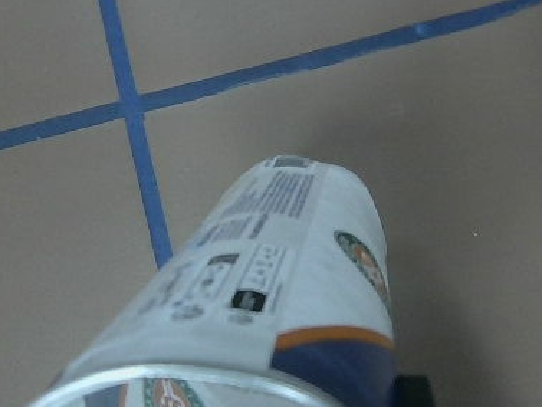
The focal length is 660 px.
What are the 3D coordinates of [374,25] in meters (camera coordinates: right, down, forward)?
(0.057, -0.098, 0.360)

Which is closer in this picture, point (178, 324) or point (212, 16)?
point (178, 324)

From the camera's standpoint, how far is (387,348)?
0.166m

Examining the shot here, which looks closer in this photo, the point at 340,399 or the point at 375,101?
the point at 340,399

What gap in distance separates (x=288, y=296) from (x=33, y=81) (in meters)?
0.283

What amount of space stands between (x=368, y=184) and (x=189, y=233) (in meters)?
0.103

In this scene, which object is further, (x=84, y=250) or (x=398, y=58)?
(x=84, y=250)

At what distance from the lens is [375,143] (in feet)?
1.179

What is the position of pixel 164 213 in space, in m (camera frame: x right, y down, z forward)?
(-0.059, 0.005, 0.378)

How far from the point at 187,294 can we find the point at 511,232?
239 mm

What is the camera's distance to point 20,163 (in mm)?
390

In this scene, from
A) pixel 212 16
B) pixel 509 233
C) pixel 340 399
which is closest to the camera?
pixel 340 399

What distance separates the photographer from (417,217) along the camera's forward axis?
0.356 meters

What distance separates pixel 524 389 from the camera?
34.7 centimetres

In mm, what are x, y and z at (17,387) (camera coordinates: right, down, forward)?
(-140, 102, 390)

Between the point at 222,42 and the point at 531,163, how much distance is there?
18.2 centimetres

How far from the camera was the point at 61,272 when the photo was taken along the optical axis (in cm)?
38.7

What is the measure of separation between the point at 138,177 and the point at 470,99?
0.618 feet

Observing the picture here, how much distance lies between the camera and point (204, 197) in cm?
37.4

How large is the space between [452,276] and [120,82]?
0.213 metres

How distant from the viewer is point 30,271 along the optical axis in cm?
38.9

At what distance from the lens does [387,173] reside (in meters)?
0.358

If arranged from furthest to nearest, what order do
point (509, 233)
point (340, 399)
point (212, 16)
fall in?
point (212, 16) > point (509, 233) > point (340, 399)
